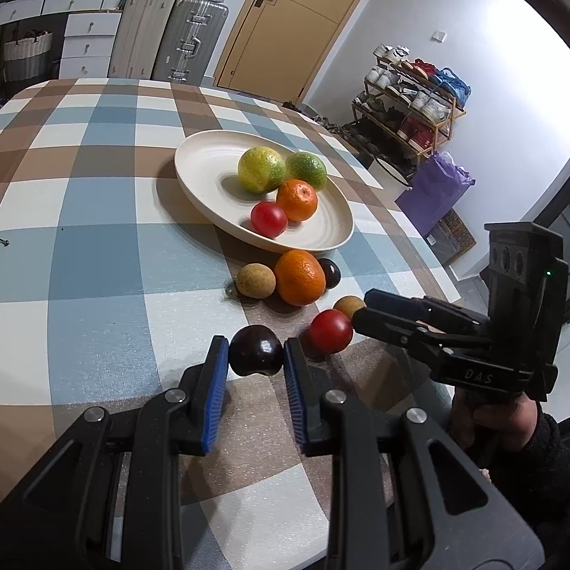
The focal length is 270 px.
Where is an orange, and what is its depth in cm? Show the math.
Position in the image: (301, 279)
Edges: (292, 250), (306, 304)
Apparent size = √((306 - 292)² + (304 - 250)²) = 56 px
Physical size ≈ 4.3 cm
Depth = focal length · physical size / apparent size = 270 · 4.3 / 56 = 20.7 cm
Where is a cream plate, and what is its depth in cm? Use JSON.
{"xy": [208, 157], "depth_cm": 29.9}
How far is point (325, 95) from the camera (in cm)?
235.1
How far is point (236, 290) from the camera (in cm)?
21.1
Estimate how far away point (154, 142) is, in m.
0.296
